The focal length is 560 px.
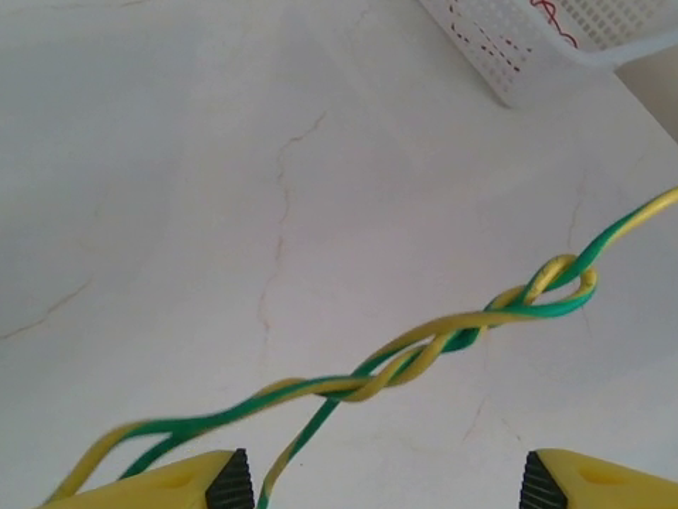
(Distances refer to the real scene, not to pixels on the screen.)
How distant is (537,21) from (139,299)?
0.371 m

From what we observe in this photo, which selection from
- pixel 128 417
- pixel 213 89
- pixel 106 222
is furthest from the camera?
pixel 213 89

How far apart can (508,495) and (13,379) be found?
297 millimetres

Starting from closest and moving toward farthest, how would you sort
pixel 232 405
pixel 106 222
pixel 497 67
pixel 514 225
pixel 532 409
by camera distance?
pixel 232 405 < pixel 106 222 < pixel 532 409 < pixel 514 225 < pixel 497 67

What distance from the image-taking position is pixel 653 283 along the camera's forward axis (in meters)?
0.493

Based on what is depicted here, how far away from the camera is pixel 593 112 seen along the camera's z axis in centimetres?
59.7

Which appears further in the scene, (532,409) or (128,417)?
(532,409)

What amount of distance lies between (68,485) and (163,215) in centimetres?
16.9

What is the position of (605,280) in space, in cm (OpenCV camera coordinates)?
(23.4, 2.3, 47.4)

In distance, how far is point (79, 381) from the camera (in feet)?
0.999

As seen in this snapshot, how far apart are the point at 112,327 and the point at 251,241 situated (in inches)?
4.07

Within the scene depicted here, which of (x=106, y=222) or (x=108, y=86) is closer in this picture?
(x=106, y=222)

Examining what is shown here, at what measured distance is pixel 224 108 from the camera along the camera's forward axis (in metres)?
0.431

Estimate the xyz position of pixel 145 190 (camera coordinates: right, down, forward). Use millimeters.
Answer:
(-127, -42, 375)

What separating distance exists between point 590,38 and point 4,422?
0.684 meters

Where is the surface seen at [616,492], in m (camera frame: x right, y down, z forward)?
(0.037, 0.032, 0.070)

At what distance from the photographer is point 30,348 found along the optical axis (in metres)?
0.305

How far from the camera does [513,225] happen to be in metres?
0.469

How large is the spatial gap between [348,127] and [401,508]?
0.292 meters

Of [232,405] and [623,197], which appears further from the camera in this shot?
[623,197]

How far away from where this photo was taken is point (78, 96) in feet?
1.294

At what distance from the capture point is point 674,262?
1.700 ft

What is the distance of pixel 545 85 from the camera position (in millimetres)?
501
